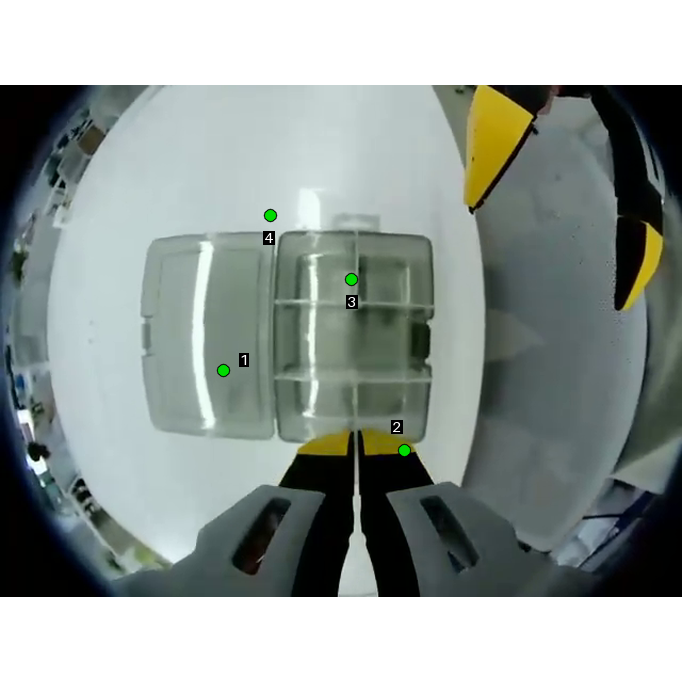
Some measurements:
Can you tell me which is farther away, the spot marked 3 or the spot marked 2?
The spot marked 3.
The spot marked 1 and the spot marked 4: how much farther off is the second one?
4.0 centimeters.
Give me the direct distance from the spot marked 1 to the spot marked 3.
13.5 centimeters.
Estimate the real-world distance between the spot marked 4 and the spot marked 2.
22.9 centimeters.
